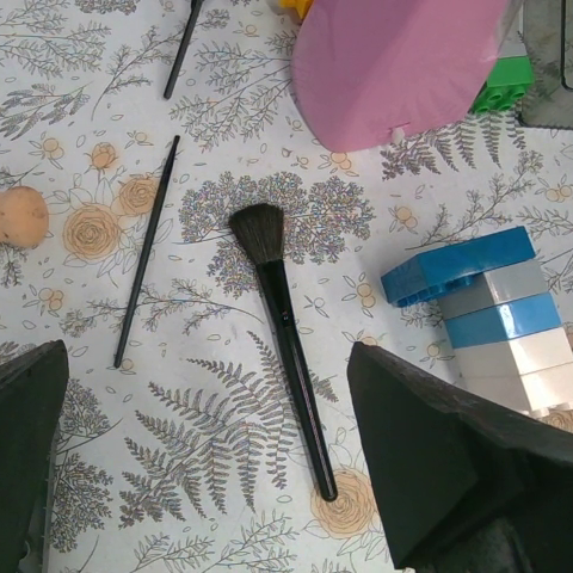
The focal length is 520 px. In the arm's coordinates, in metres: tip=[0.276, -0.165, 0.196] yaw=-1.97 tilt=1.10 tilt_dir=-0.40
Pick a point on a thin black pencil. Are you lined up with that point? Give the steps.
Thin black pencil: pixel (168, 166)
Spot straight below the gripper: (206, 385)
Gap right in the picture ≈ -0.028 m
Gap up in the picture ≈ 0.149 m
Picture right, in the arm's axes = (cos(yaw), sin(yaw)) = (cos(-1.97), sin(-1.97)) = (-0.389, -0.921)
Picture up, in the arm's axes = (-sin(yaw), cos(yaw)) = (0.921, -0.389)
Move = gap right × picture right + gap up × picture up = -0.028 × (-0.389, -0.921) + 0.149 × (0.921, -0.389) = (0.148, -0.032) m
Goal = tip + move = (0.276, -0.165) + (0.148, -0.032) = (0.424, -0.197) m
Length of the move = √(0.148² + (-0.032)²) = 0.151 m
Lined up (within 0.02 m)? 0.151 ≥ 0.02, so no
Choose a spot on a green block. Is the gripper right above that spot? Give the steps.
Green block: pixel (509, 80)
Spot straight below the gripper: (206, 385)
Gap right in the picture ≈ 0.196 m
Gap up in the picture ≈ 0.196 m
Picture right, in the arm's axes = (cos(yaw), sin(yaw)) = (cos(-1.97), sin(-1.97)) = (-0.389, -0.921)
Picture up, in the arm's axes = (-sin(yaw), cos(yaw)) = (0.921, -0.389)
Move = gap right × picture right + gap up × picture up = 0.196 × (-0.389, -0.921) + 0.196 × (0.921, -0.389) = (0.104, -0.257) m
Goal = tip + move = (0.276, -0.165) + (0.104, -0.257) = (0.380, -0.422) m
Length of the move = √(0.104² + (-0.257)²) = 0.277 m
Lined up (within 0.02 m)? 0.277 ≥ 0.02, so no
